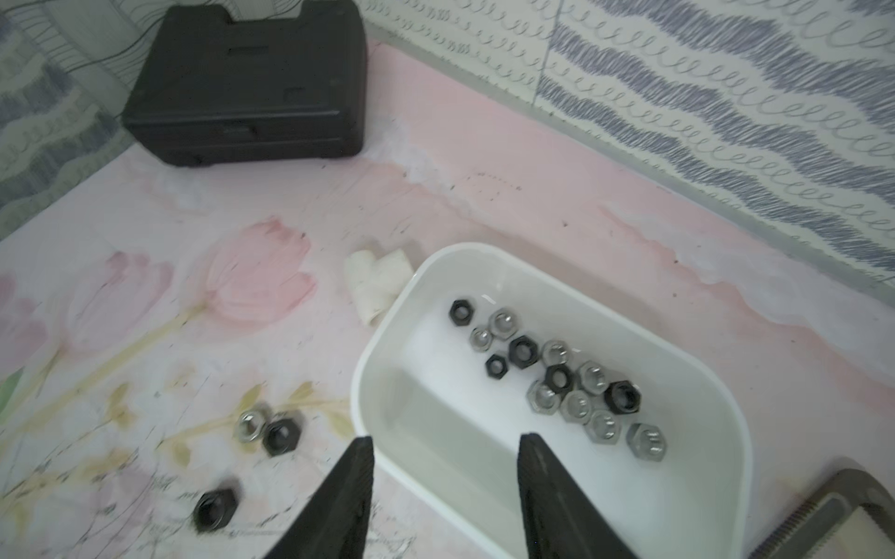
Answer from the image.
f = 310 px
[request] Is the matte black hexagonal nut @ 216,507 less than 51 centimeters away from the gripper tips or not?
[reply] yep
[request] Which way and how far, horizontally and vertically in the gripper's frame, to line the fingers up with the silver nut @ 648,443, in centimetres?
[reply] right by 16.8; down by 14.4
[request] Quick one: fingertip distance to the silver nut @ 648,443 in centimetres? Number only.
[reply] 24.8
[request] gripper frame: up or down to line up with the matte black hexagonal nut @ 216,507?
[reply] down
